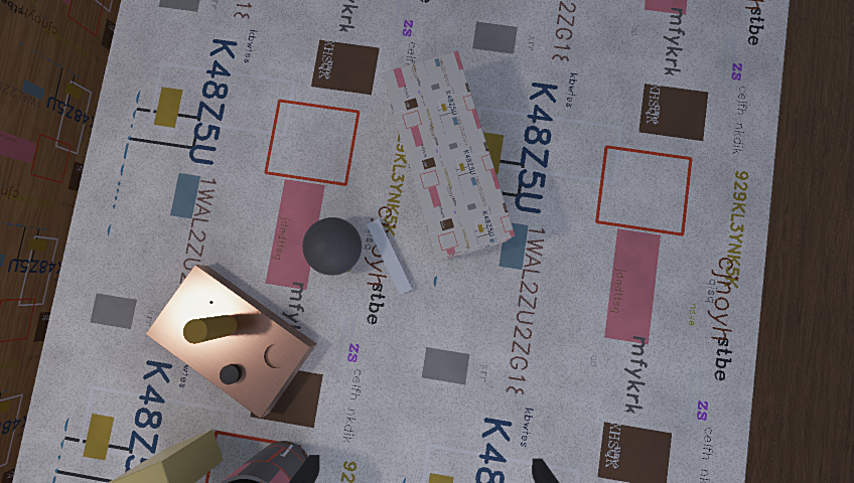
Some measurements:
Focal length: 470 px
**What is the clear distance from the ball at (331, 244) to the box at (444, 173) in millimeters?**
around 68 mm

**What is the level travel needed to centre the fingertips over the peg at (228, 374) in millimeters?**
around 211 mm

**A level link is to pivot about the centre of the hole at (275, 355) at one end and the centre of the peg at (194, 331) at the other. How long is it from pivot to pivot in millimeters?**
around 61 mm

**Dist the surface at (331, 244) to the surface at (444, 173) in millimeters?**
around 128 mm

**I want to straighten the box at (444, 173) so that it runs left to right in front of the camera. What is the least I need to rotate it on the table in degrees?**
around 74°

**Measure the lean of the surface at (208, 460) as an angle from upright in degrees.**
around 0°

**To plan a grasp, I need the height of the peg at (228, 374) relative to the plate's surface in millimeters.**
around 8 mm

